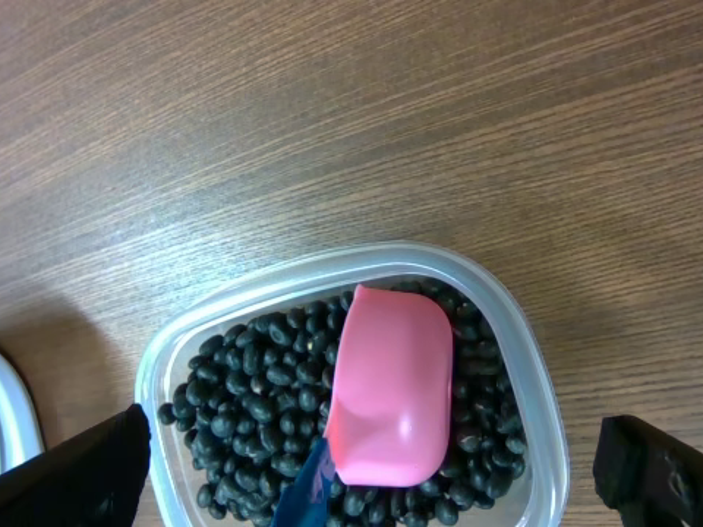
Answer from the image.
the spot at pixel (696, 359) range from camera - 18.2 cm
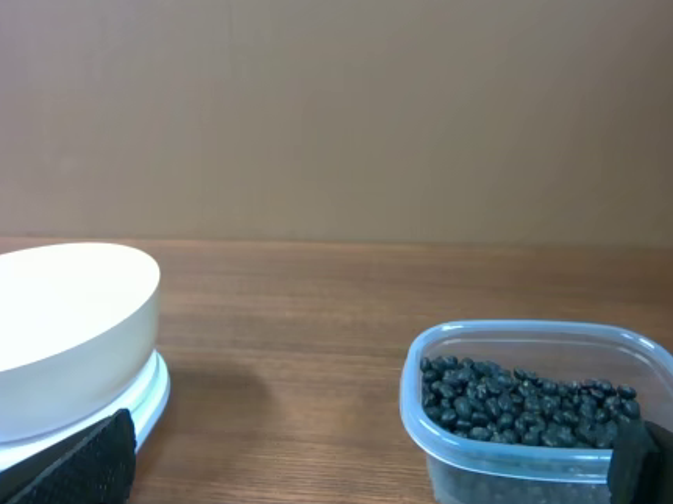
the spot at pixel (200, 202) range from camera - 66.6 cm
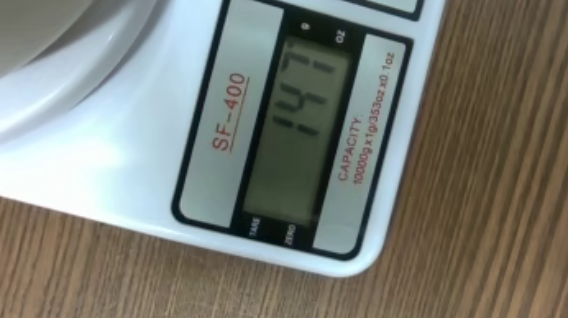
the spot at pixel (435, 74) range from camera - 16.8 cm
